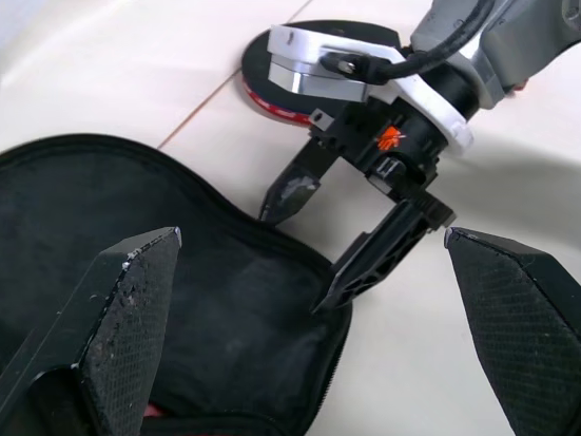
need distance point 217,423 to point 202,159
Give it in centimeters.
I'd say 18.0 centimeters.

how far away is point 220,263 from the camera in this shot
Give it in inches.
9.9 inches or so.

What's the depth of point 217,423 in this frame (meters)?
Its depth is about 0.201 meters.

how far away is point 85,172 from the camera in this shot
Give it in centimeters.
About 28.4 centimeters.

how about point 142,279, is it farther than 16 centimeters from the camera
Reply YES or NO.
NO

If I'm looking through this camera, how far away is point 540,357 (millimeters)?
It's about 69 millimeters away.

